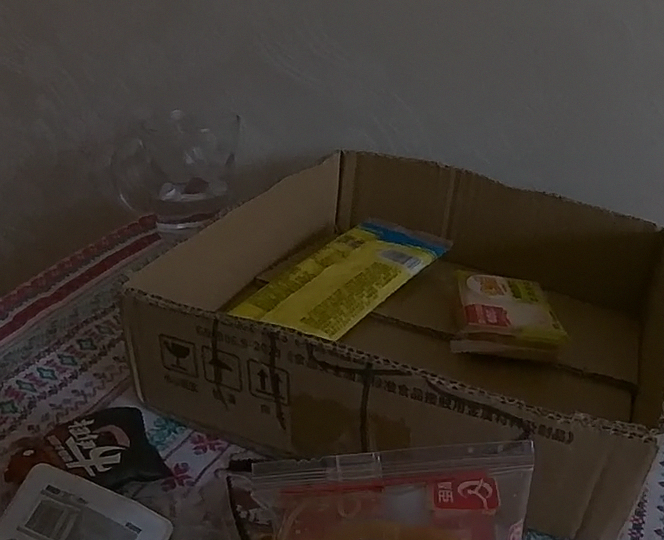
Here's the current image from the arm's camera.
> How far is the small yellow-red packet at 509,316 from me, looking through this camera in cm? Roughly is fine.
36
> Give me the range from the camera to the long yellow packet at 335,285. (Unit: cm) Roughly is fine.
40
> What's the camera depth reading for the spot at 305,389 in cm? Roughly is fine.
28
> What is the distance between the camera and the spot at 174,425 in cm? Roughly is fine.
32
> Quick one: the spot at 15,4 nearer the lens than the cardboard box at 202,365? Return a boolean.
false
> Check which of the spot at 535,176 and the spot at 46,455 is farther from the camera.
spot at 535,176
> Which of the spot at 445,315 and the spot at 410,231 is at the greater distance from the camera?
spot at 410,231
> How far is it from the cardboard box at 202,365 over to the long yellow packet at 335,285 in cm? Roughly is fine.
12
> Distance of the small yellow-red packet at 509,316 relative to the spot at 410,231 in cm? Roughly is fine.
13
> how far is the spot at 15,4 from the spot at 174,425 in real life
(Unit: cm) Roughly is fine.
54
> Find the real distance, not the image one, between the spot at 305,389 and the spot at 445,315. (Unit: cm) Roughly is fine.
15
